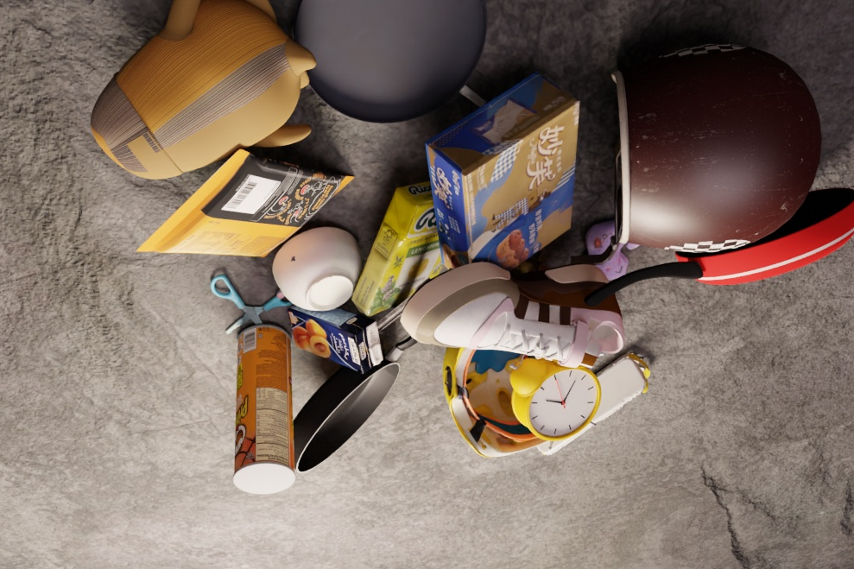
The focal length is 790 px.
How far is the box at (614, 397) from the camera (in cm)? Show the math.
Edges: (537, 446), (650, 370)
Physical span parallel to the image plane ≈ 21.6 cm
Span in the image = √((650 - 537)² + (446 - 370)²) = 136 px
Distance = focal length × physical span / span in the image = 790 × 21.6 / 136 = 125.5 cm
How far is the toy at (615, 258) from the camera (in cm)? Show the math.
Edges: (586, 232), (627, 273)
Physical span parallel to the image plane ≈ 7.6 cm
Span in the image = √((627 - 586)² + (273 - 232)²) = 58 px
Distance = focal length × physical span / span in the image = 790 × 7.6 / 58 = 103.5 cm
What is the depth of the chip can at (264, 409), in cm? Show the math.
Edges: (264, 324), (264, 494)
Physical span parallel to the image plane ≈ 22.1 cm
Span in the image = 494 - 324 = 170 px
Distance = focal length × physical span / span in the image = 790 × 22.1 / 170 = 102.7 cm
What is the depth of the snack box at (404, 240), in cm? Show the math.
Edges: (426, 182), (372, 315)
Physical span parallel to the image plane ≈ 17.5 cm
Span in the image = √((426 - 372)² + (315 - 182)²) = 144 px
Distance = focal length × physical span / span in the image = 790 × 17.5 / 144 = 96.0 cm
